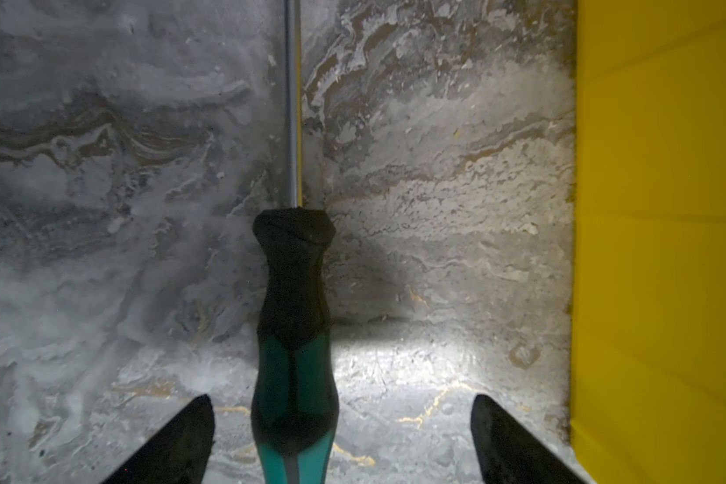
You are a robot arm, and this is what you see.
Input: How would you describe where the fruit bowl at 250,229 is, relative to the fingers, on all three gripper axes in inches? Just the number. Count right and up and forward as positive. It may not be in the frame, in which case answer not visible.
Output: not visible
